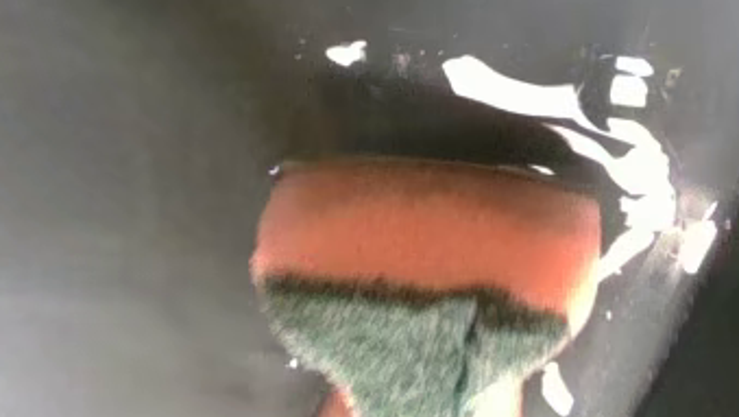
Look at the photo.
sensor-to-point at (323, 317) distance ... 10.4cm
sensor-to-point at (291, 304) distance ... 10.5cm
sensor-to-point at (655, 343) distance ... 13.1cm
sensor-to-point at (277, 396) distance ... 16.2cm
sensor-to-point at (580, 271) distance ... 10.0cm
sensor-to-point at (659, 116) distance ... 10.6cm
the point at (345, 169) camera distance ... 11.6cm
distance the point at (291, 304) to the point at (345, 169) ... 2.4cm
